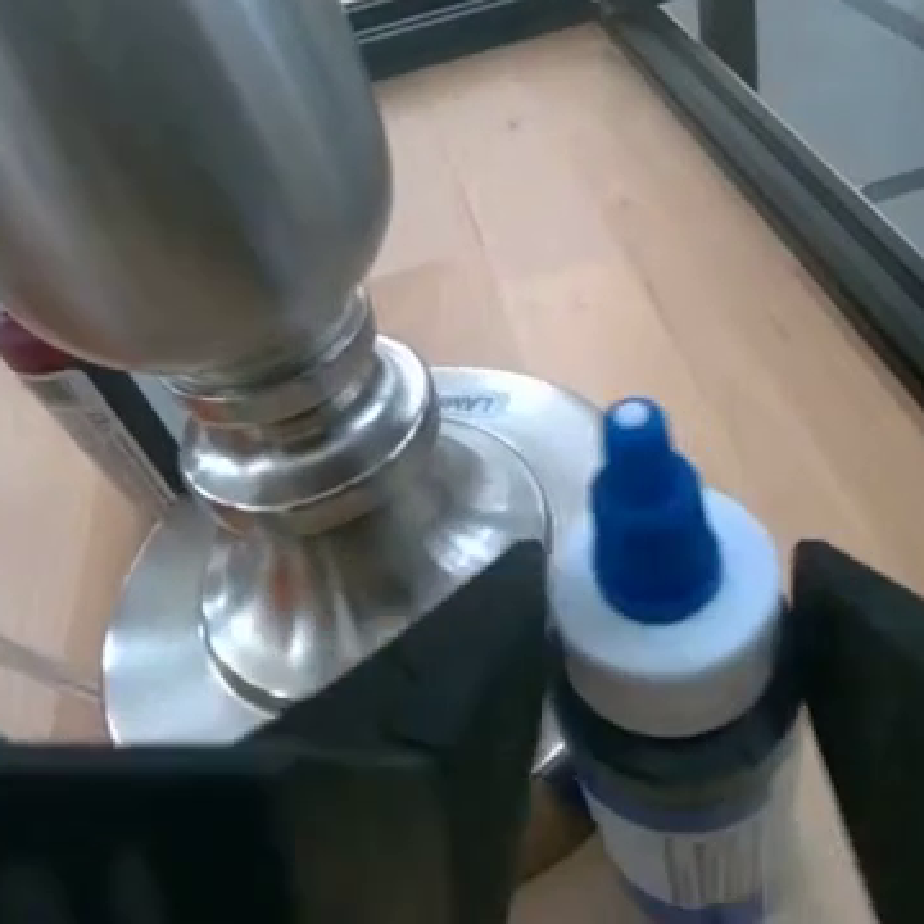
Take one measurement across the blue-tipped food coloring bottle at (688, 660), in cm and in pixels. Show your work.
True span ≈ 2.4 cm
Opposite edges: (566, 667), (781, 656)
Apparent span = √((781 - 566)² + (667 - 656)²) = 215 px
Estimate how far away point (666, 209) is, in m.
0.315
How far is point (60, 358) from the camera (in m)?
0.191
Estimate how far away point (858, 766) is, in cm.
8.5
